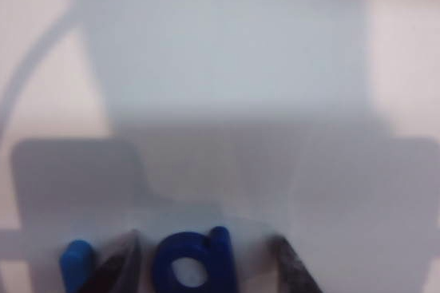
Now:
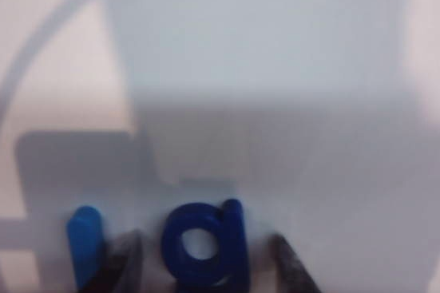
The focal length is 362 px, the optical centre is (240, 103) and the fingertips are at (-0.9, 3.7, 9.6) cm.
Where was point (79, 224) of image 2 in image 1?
[72, 257]
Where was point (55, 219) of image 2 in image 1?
[49, 254]
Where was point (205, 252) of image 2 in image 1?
[195, 280]
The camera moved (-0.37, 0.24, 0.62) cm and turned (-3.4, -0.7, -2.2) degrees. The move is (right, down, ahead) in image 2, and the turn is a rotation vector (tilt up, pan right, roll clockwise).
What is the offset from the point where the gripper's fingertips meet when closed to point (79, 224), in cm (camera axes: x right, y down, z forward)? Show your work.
Same point in image 1: (72, 257)
Lens distortion: small
Corrected for the turn = (72, 257) rotated by (3.4, 0.7, 2.2) degrees = (76, 225)
Shift in x = 76 - 79 = -3 px, too small to triangulate
Depth by eye: about 9.2 cm
Right of the camera = (x - centre x) * depth / focal length = (79 - 240) * 9.2 / 362 = -4.1 cm
Down from the camera = (y - centre y) * depth / focal length = (224 - 103) * 9.2 / 362 = 3.1 cm
From the fingertips = (right, down, depth) - fingertips = (-4.1, 3.1, 9.2) - (-0.9, 3.7, 9.6) = (-3.2, -0.6, -0.4) cm
Between the fingers? maybe
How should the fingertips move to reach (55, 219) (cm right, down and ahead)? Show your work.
Same point in image 1: (49, 254)
Lens distortion: small
Corrected for the turn = (49, 254) rotated by (3.4, 0.7, 2.2) degrees = (54, 221)
Shift in y = 221 - 219 = 2 px, too small to triangulate
Depth by eye: about 9.7 cm
Right of the camera = (x - centre x) * depth / focal length = (55 - 240) * 9.7 / 362 = -5.0 cm
Down from the camera = (y - centre y) * depth / focal length = (219 - 103) * 9.7 / 362 = 3.1 cm
From the fingertips = (right, down, depth) - fingertips = (-5.0, 3.1, 9.7) - (-0.9, 3.7, 9.6) = (-4.1, -0.6, 0.1) cm
Between the fingers? maybe
